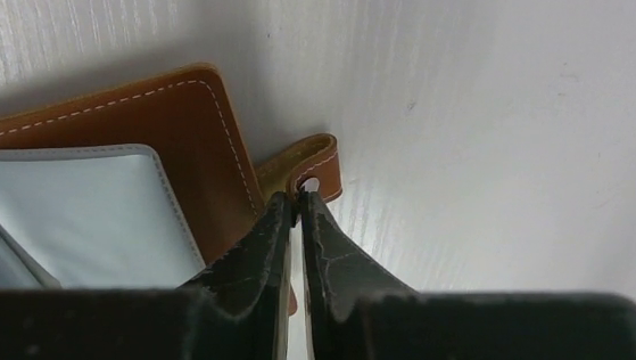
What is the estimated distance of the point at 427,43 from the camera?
149mm

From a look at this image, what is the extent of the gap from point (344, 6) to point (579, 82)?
0.101m

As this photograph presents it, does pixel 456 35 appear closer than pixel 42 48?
No

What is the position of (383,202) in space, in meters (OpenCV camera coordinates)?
(0.024, 0.008, 0.185)

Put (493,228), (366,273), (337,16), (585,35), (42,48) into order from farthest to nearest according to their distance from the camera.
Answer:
(493,228)
(585,35)
(337,16)
(42,48)
(366,273)

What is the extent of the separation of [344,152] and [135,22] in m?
0.077

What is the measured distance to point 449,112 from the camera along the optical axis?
6.64 inches

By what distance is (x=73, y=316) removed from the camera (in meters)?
0.033

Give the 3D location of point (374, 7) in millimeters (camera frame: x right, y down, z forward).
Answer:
(16, -49, 136)

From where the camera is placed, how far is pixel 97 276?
0.150 m

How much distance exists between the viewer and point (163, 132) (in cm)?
13.1

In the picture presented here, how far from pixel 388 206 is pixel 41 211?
0.116m

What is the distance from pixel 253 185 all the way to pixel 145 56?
0.048 metres

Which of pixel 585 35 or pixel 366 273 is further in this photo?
pixel 585 35

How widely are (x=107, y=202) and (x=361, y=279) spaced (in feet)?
0.271

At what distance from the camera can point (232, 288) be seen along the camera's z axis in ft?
0.255

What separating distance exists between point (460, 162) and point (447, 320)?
0.158 metres

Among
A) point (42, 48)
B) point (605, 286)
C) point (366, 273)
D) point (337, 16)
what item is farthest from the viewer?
point (605, 286)

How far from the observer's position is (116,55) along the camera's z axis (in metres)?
0.121

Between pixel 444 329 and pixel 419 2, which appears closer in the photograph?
pixel 444 329

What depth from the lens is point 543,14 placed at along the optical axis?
157 millimetres

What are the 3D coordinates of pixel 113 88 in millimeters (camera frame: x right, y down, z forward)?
(-53, -24, 123)

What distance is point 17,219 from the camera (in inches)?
5.13
